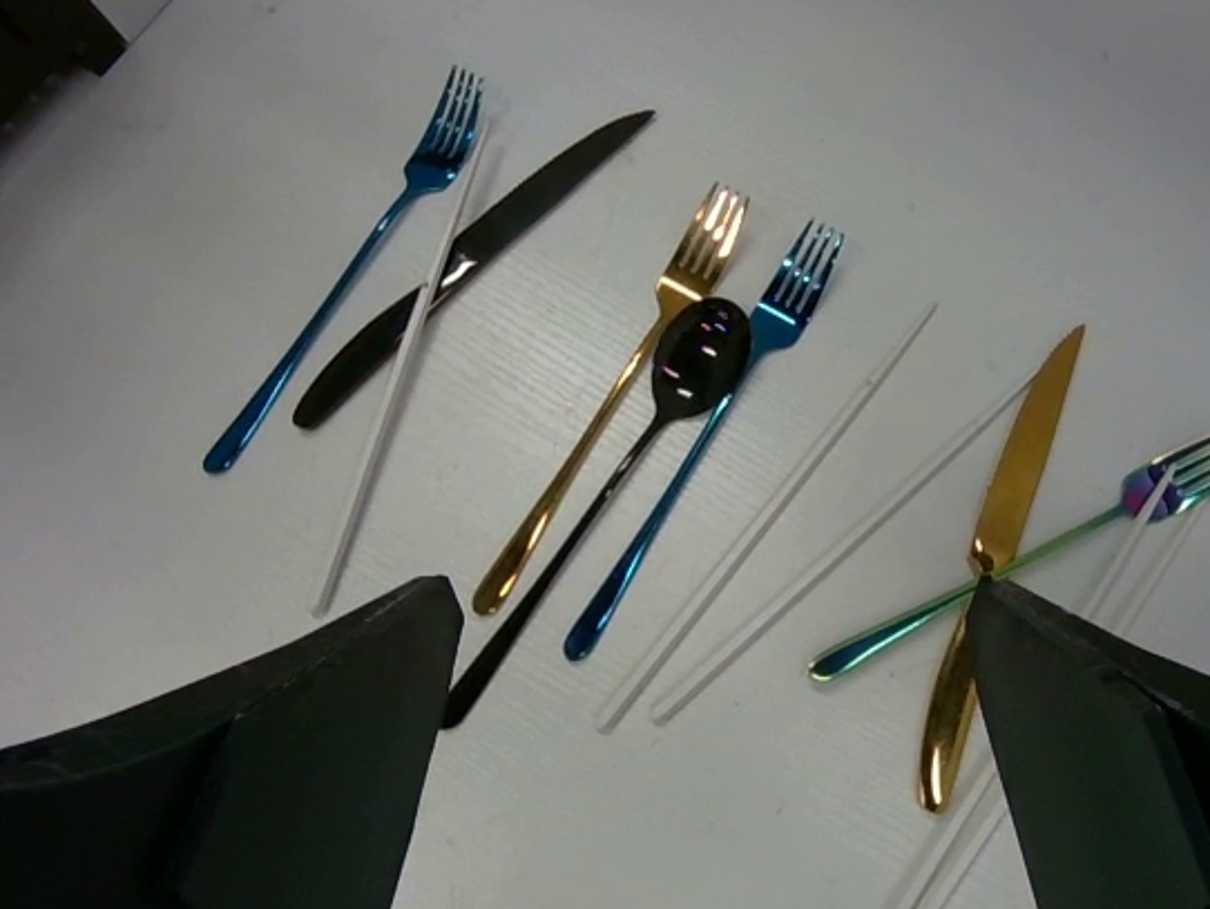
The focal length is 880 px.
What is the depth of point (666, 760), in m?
0.343
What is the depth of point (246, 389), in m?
0.382
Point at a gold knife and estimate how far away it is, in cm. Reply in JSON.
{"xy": [1014, 483], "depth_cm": 36.7}
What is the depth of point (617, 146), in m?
0.411
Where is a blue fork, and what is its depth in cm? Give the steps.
Position in the image: (786, 309)
Edge pixels: (586, 656), (831, 228)
Size in pixels = sqrt((831 - 586)^2 + (656 - 228)^2) = 493 px
Real size: about 20.9 cm
Depth = focal length * real size / size in pixels = 880 * 20.9 / 493 = 37.3 cm
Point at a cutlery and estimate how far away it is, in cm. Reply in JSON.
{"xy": [702, 353], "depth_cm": 36.3}
